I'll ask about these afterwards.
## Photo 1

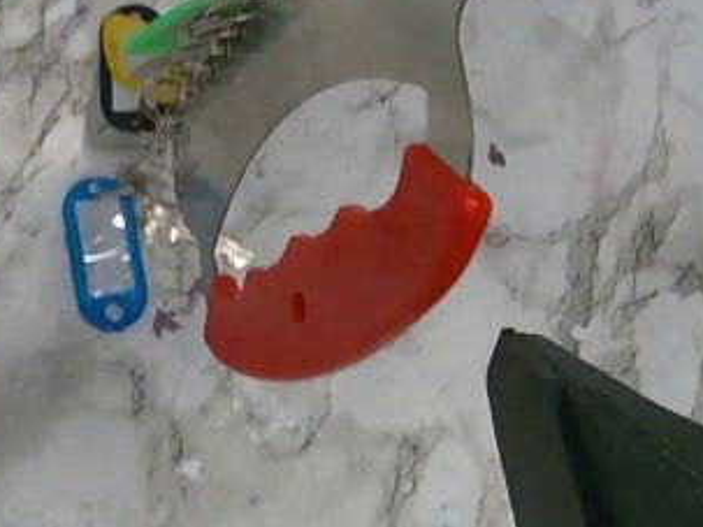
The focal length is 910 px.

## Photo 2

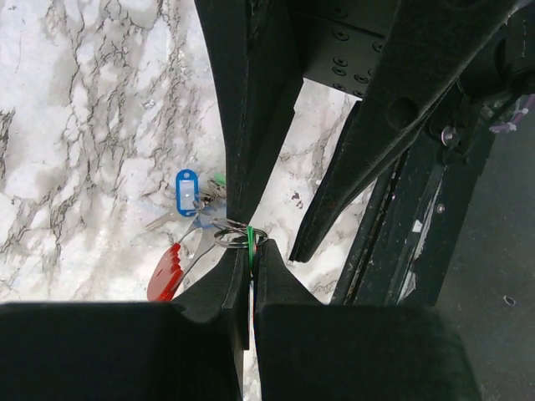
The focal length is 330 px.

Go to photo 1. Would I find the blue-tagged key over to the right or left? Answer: left
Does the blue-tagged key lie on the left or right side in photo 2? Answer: left
